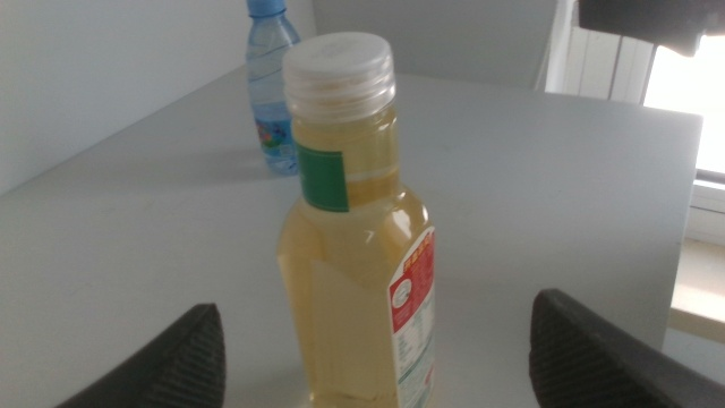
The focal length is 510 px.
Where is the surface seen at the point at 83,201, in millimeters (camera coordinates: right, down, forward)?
(-276, -3, 509)

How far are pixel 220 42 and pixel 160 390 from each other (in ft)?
2.464

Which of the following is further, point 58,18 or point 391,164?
point 58,18

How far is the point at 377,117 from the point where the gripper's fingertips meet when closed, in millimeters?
83

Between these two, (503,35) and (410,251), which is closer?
(410,251)

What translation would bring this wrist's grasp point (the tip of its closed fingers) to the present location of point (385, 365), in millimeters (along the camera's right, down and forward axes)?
(6, 41, 111)

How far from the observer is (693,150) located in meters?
0.480

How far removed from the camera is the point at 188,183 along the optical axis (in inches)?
20.41

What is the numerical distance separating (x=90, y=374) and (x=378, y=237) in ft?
0.796

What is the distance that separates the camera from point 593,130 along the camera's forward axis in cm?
53.2

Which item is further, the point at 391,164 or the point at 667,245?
the point at 667,245

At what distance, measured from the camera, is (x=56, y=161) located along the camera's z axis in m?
0.596

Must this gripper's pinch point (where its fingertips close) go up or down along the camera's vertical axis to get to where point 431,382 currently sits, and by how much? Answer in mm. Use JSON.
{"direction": "down", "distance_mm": 69}

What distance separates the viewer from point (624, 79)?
2.760 ft

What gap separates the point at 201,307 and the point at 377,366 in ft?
0.444

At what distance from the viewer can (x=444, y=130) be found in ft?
1.830

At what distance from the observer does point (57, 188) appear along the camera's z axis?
0.533 m

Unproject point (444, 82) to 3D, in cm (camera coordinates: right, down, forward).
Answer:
(10.7, -16.0, 67.5)

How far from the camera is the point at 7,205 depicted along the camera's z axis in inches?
20.25

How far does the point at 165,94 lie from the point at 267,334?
1.572 ft

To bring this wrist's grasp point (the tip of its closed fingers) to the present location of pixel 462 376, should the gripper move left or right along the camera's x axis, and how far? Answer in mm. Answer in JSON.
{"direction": "right", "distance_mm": 55}

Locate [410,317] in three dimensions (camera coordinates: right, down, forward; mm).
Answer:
(21, 50, 224)

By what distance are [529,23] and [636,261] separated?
1.390 ft

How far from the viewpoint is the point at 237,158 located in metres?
0.551

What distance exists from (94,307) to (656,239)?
0.420 meters

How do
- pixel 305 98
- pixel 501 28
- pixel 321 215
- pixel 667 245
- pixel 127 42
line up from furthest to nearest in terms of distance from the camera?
pixel 501 28
pixel 127 42
pixel 667 245
pixel 321 215
pixel 305 98

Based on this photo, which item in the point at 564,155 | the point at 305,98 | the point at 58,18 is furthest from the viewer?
the point at 58,18
